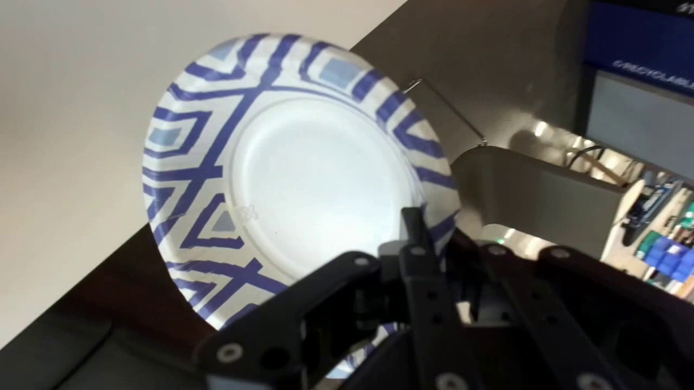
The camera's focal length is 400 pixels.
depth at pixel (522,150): 2.49 metres.
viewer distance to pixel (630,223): 4.48 metres.
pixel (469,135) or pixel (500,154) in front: Pixel (500,154).
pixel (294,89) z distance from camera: 0.17 metres.
